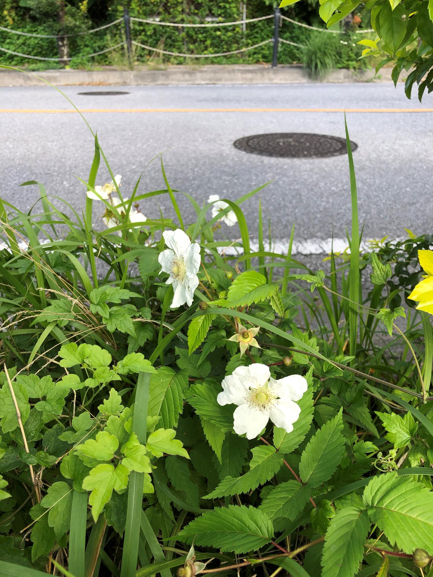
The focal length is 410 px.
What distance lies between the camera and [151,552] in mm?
790

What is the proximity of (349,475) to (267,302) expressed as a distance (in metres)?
0.48

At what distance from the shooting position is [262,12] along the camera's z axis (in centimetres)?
1030

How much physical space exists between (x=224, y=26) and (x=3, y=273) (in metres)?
11.1

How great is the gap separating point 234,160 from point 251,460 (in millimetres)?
3349

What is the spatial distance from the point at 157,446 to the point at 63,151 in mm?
3949

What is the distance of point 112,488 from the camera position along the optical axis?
1.95ft

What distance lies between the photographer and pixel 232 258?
1337 mm

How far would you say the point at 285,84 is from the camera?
8305mm

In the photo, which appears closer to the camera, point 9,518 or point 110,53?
point 9,518

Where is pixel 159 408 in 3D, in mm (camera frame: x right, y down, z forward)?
(-113, 238, 811)

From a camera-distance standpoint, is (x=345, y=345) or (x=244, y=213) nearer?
(x=345, y=345)

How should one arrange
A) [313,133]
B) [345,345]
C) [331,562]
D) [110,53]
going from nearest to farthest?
[331,562] → [345,345] → [313,133] → [110,53]

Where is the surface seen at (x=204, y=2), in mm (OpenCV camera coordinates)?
(-295, -7045, 10094)

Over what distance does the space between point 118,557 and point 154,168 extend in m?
3.23

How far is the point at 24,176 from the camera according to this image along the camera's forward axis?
11.0ft

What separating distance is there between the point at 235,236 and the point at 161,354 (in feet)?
5.54

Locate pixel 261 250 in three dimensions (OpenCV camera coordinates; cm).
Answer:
(15, -12, 132)

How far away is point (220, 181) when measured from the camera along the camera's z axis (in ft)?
10.8

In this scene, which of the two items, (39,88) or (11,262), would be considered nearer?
(11,262)

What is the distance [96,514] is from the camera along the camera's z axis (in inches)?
21.6

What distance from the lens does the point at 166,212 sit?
2805mm

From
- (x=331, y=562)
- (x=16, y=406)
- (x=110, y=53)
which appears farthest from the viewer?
(x=110, y=53)
